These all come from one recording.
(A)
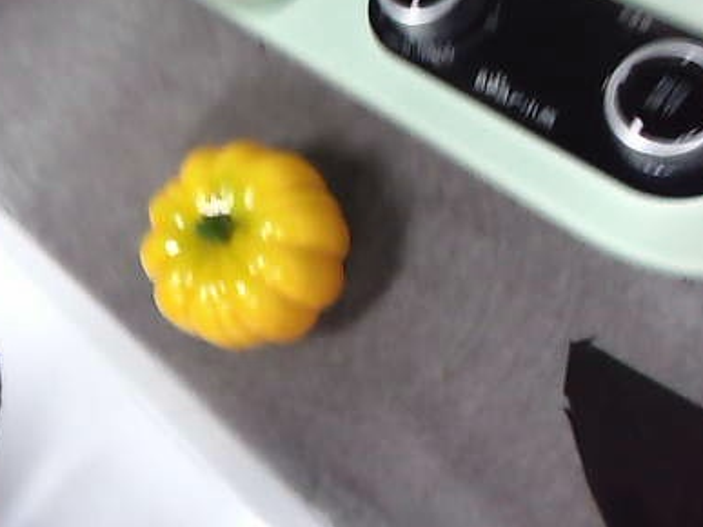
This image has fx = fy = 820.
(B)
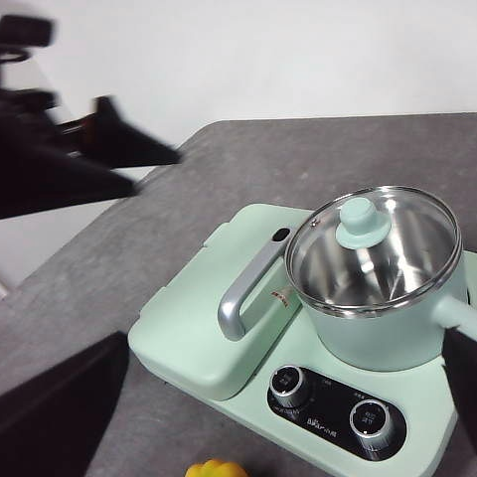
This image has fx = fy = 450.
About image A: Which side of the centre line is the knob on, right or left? right
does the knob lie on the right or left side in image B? right
